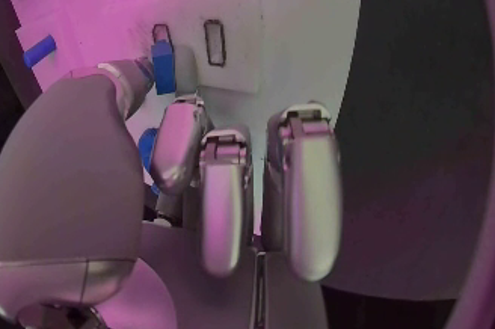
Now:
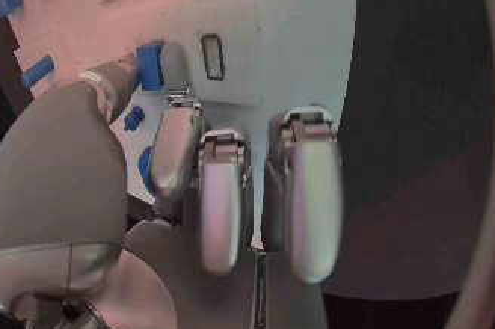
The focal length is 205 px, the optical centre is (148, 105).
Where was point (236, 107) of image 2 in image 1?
[236, 94]
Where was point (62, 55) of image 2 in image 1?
[64, 34]
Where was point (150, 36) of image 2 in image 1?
[152, 20]
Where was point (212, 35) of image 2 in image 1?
[214, 21]
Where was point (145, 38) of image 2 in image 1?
[148, 21]
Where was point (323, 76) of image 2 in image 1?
[325, 69]
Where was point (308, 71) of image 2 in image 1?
[310, 63]
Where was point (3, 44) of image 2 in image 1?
[5, 23]
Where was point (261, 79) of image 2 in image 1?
[263, 67]
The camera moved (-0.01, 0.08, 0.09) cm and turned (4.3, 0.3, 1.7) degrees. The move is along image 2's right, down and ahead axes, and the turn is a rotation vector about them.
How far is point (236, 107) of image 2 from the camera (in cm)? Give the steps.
In image 1: (236, 94)
Lens distortion: too large to triangulate
Depth: about 13.0 cm
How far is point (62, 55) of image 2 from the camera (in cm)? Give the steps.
In image 1: (64, 34)
Lens distortion: too large to triangulate
Depth: about 20.5 cm
